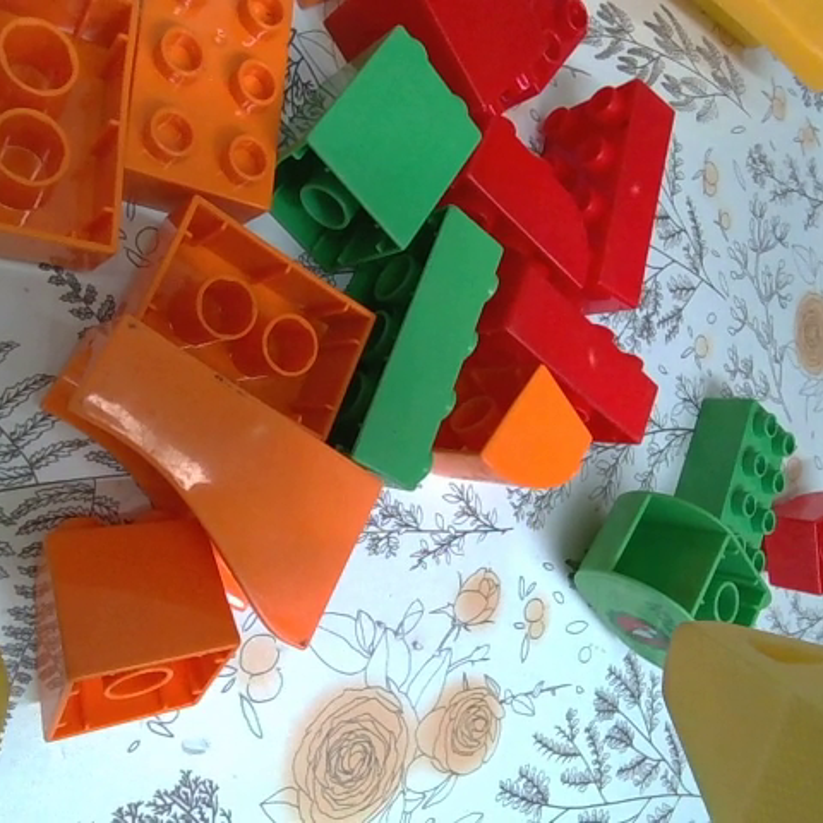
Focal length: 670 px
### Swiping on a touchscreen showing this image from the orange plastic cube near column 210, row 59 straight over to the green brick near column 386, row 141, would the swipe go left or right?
right

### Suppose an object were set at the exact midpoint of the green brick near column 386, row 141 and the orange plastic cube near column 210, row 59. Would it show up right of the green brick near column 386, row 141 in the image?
no

